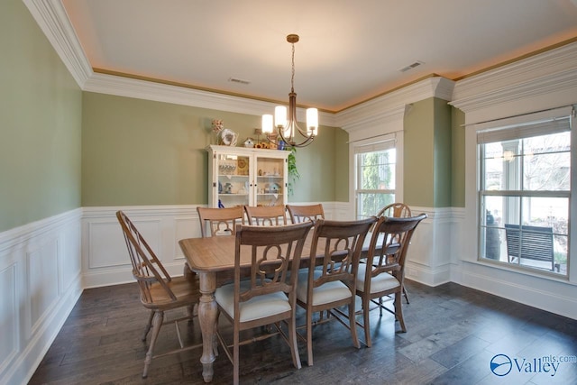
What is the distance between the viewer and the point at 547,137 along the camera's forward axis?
2.93 meters

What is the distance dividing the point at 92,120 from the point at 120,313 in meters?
2.32

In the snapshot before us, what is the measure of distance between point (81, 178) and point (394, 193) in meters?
4.18

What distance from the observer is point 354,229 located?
6.24 feet

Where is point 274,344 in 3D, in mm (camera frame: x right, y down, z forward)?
(-111, 1205, 2197)

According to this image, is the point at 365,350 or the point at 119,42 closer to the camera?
the point at 365,350

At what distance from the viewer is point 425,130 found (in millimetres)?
3662

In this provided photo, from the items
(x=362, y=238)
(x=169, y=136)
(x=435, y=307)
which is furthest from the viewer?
(x=169, y=136)

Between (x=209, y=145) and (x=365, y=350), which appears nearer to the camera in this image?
(x=365, y=350)

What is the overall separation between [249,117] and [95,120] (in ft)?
6.67

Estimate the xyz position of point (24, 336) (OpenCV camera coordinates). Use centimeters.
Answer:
(-171, 93, 180)

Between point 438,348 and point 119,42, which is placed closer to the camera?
point 438,348

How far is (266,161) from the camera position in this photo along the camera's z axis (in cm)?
436

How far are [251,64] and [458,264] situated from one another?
3658 mm

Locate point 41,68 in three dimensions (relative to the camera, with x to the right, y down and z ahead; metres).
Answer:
(-1.83, -0.92, 2.05)

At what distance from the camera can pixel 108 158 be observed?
3.51 meters

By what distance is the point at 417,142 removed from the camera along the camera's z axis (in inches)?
148

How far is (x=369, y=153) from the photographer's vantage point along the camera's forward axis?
4.65 m

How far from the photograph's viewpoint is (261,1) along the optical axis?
218 centimetres

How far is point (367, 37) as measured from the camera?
267 cm

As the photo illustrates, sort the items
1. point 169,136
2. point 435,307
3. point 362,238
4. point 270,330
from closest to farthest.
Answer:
point 362,238 → point 270,330 → point 435,307 → point 169,136

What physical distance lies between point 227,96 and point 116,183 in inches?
75.9

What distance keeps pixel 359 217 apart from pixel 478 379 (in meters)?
3.15
